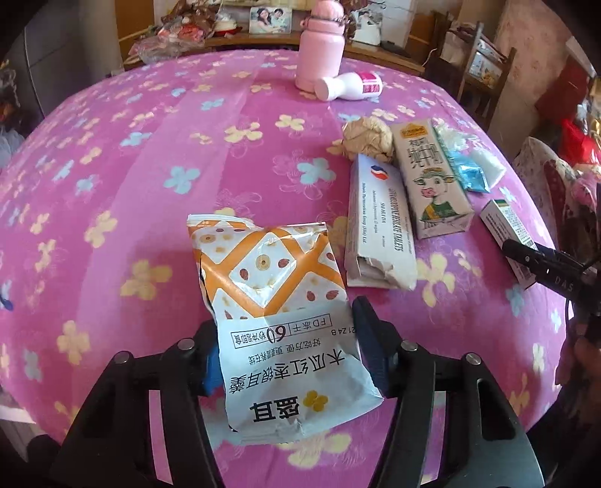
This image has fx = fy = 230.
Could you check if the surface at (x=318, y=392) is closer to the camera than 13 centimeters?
yes
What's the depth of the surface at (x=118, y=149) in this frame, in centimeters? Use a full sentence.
From where the picture was taken, the surface at (x=118, y=149) is about 21.6 centimeters away.
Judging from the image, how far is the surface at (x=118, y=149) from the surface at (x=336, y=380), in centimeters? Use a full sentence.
A string stretched from the surface at (x=118, y=149) to the surface at (x=336, y=380) would measure 33.7 centimeters.
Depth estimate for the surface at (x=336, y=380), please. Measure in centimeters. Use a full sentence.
In this image, the depth of the surface at (x=336, y=380) is roughly 9.6 centimeters.
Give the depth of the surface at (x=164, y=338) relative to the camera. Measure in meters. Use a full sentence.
Looking through the camera, the surface at (x=164, y=338) is about 0.122 meters away.
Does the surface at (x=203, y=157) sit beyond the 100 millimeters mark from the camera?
yes
